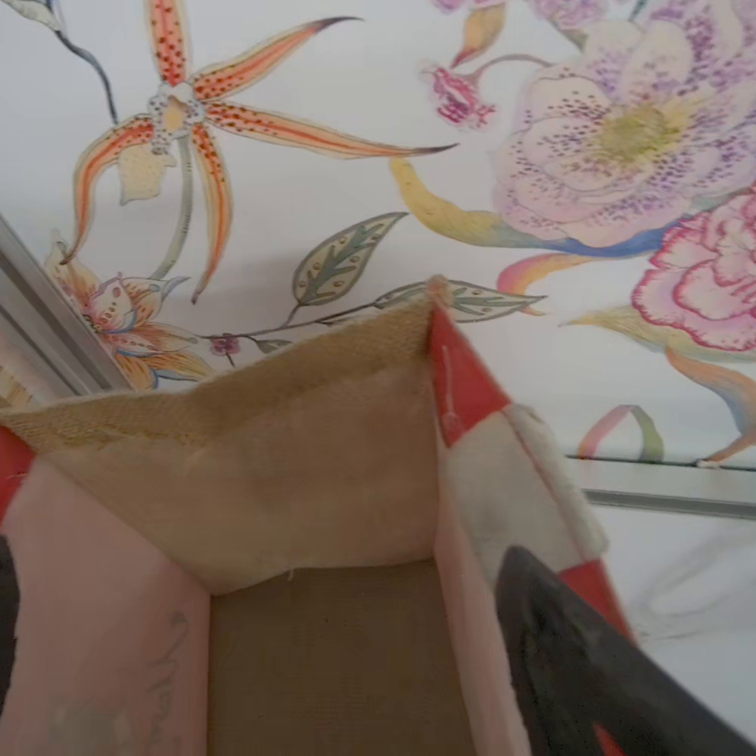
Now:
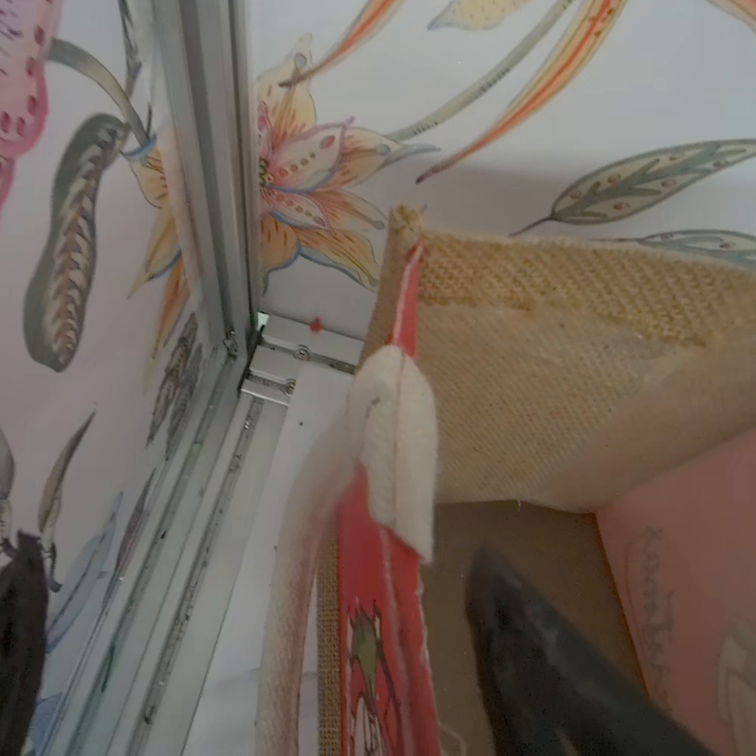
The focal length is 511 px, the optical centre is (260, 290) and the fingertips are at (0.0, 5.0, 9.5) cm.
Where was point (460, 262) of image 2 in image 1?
[32, 424]
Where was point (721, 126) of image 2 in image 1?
[352, 212]
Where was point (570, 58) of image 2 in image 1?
[219, 198]
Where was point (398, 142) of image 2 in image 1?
[160, 280]
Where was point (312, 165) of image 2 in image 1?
[119, 310]
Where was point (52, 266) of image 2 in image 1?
out of view
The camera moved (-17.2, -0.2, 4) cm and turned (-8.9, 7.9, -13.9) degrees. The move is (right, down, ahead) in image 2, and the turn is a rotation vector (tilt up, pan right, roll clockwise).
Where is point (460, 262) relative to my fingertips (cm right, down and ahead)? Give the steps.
Match in image 1: (32, 424)
Lens distortion: small
Without the rotation = (32, 424) rotated by (8.9, -7.9, 13.9) degrees = (-70, 279)
Parallax in x = -70 - 460 = -530 px
Pixels from centre = -70 - 260 = -330 px
Depth = (focal length · move right - pixels from centre · move ahead) / parallax = (511 · (-17.2) - (-330) · 4) / (-530) = (-8789.2 - (-1320)) / (-530) = -7469.2 / (-530) = 14.1 cm
Right of the camera = (x - centre x) · depth / focal length = (460 - 260) · 14.1 / 511 = 5.5 cm
Down from the camera = (y - centre y) · depth / focal length = (262 - 290) · 14.1 / 511 = -0.8 cm
Offset = (right, down, depth) - fingertips = (5.5, -0.8, 14.1) - (0.0, 5.0, 9.5) = (5.5, -5.8, 4.6) cm
Between the fingers? no
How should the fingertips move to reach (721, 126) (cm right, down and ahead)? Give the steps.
Match in image 1: (352, 212)
Lens distortion: small
Without the rotation = (352, 212) rotated by (8.9, -7.9, 13.9) degrees = (309, 148)
Parallax in x = 309 - 721 = -412 px
Pixels from centre = 309 - 260 = 49 px
Depth = (focal length · move right - pixels from centre · move ahead) / parallax = (511 · (-17.2) - 49 · 4) / (-412) = (-8789.2 - 196) / (-412) = -8985.2 / (-412) = 21.8 cm
Right of the camera ≈ 19.8 cm
Down from the camera ≈ -6.6 cm
Offset = (right, down, depth) - fingertips = (19.8, -6.6, 21.8) - (0.0, 5.0, 9.5) = (19.8, -11.6, 12.3) cm
Between the fingers? no
